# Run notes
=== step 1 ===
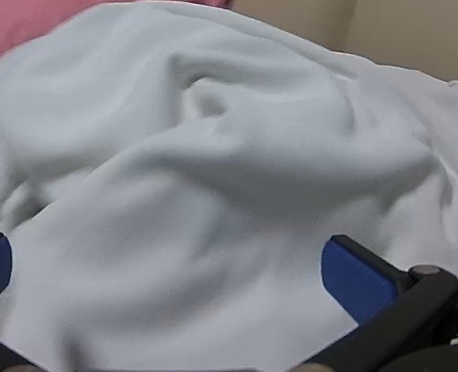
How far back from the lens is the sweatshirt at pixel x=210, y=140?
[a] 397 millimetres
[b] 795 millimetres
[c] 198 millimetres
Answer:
c
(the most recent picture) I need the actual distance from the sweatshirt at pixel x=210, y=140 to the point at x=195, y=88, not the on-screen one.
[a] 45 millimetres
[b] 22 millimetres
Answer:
a
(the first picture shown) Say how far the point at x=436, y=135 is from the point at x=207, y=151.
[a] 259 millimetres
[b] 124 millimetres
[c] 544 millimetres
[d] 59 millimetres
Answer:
a
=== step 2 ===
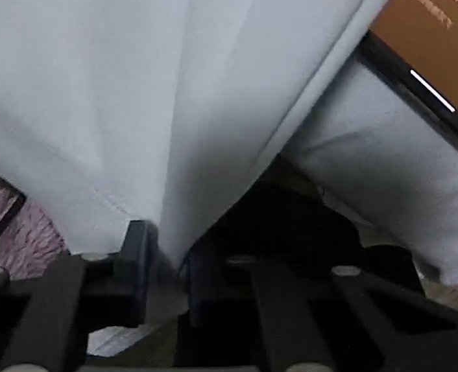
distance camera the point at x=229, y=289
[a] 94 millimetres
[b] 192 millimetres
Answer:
a
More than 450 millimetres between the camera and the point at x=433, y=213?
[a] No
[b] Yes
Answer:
a
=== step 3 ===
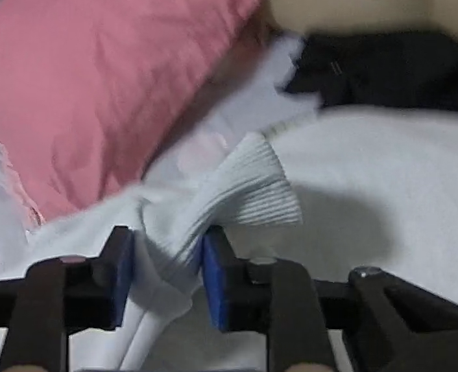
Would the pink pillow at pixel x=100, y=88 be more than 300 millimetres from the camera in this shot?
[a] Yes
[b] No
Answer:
a
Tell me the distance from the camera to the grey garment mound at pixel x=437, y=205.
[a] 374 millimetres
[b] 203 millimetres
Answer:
b
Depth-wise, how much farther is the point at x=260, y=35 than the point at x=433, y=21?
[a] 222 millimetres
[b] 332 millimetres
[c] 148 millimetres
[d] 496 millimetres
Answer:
a
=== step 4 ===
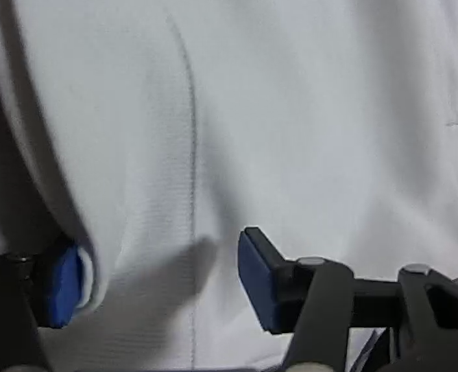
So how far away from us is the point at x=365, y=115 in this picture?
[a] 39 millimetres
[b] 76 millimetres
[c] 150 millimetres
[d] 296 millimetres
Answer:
d
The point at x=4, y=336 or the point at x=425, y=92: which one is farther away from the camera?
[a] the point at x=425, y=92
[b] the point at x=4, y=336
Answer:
a
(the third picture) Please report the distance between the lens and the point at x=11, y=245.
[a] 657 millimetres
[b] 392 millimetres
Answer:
a
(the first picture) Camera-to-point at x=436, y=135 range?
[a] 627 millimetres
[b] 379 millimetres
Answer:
b
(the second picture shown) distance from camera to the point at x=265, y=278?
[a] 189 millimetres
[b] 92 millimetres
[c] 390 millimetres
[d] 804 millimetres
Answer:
b
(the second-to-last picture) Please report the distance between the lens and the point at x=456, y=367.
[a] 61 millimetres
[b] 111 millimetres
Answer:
a
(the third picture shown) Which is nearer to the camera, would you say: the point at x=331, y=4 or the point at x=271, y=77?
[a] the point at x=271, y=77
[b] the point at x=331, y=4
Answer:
b
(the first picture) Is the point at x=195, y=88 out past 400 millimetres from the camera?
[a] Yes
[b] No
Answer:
b
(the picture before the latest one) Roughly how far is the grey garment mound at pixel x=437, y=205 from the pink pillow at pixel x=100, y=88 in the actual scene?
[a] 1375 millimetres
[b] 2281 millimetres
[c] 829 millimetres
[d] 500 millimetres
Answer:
d
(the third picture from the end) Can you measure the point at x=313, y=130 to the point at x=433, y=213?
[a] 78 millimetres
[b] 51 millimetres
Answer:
a
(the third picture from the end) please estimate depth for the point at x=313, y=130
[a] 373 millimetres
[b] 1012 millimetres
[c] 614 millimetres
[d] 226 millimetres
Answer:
d
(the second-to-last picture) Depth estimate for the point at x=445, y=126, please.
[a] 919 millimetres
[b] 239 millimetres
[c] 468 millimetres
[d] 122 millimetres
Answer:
b
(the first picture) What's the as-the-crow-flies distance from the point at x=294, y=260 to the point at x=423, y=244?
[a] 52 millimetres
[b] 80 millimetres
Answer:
b
